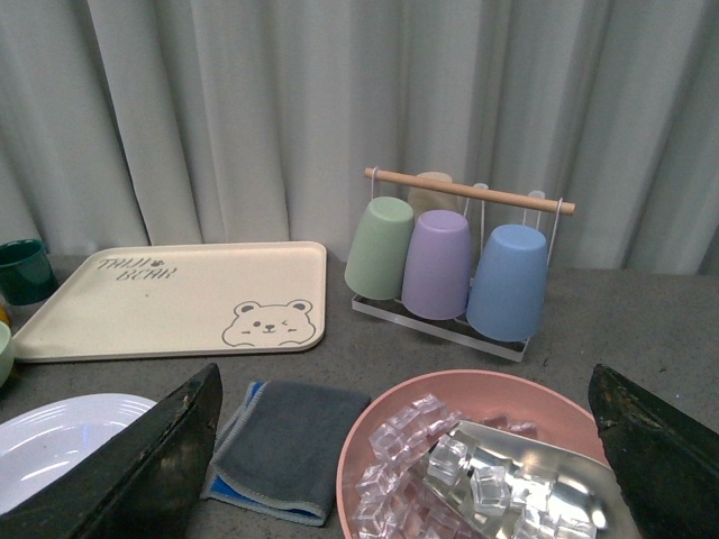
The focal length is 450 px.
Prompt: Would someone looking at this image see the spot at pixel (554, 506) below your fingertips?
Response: Yes

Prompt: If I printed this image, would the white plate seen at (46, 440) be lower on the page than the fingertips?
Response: Yes

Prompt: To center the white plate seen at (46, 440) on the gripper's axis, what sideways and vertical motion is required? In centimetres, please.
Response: Left: 29.2 centimetres, then down: 26.0 centimetres

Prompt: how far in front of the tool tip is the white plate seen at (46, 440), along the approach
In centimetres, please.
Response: ~19.4 centimetres

